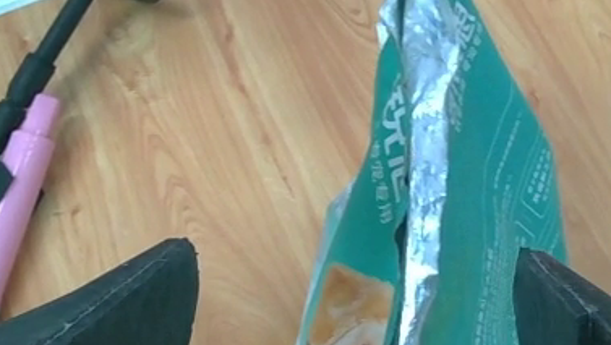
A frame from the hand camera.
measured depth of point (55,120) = 573 millimetres.
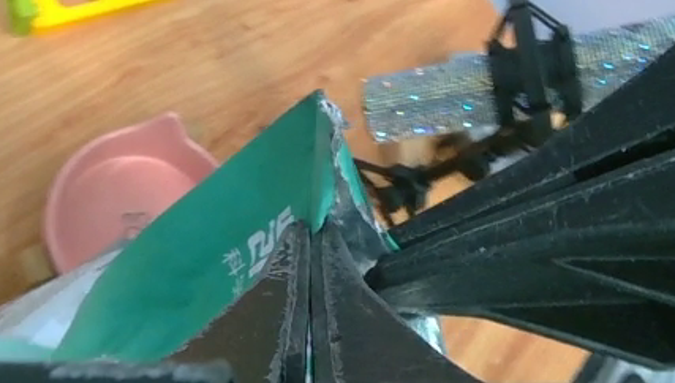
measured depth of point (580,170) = 134 millimetres.
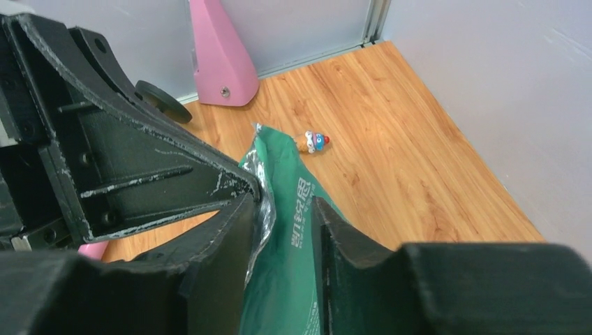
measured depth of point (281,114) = 604 millimetres.
